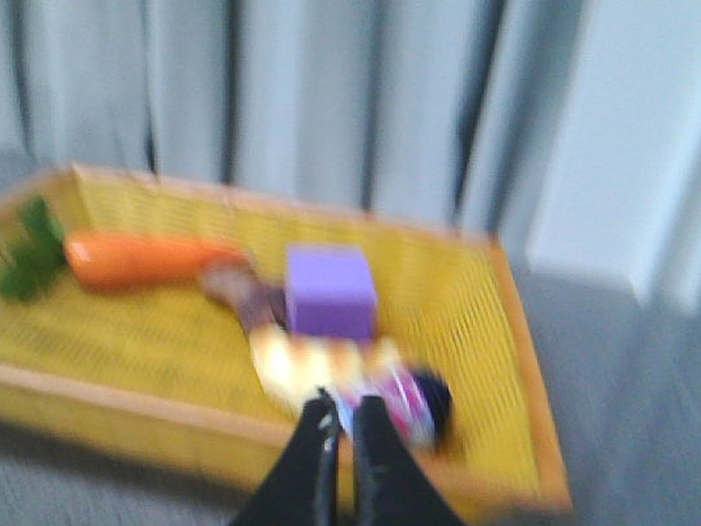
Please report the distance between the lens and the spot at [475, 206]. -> 69.0 cm
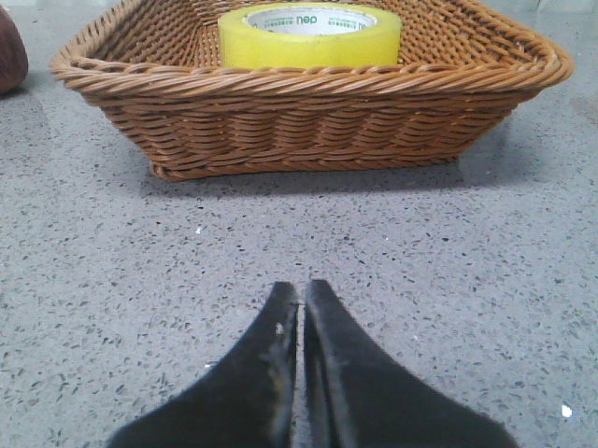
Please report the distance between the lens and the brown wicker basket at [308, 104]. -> 20.4 cm
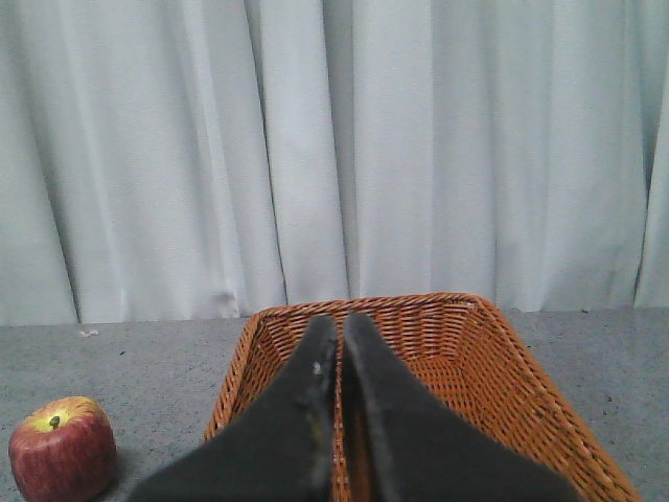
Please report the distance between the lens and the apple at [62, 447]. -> 35.1 cm
